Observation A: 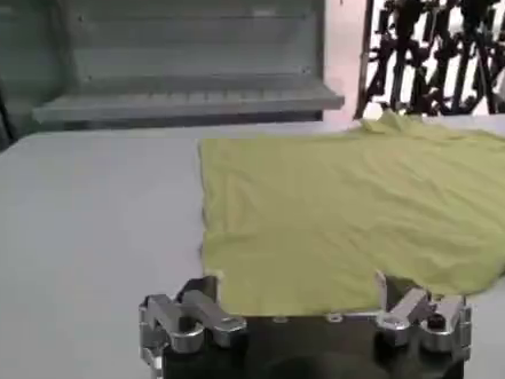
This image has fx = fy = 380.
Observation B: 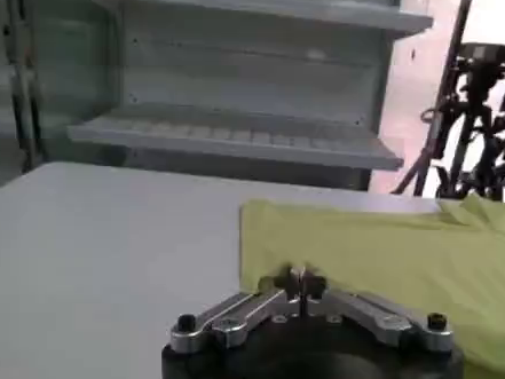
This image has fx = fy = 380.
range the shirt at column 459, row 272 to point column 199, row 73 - 110.3 centimetres
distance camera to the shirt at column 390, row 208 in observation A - 42.2 centimetres
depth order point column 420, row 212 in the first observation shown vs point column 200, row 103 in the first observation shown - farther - Point column 200, row 103 in the first observation shown
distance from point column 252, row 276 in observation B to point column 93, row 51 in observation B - 104.0 centimetres
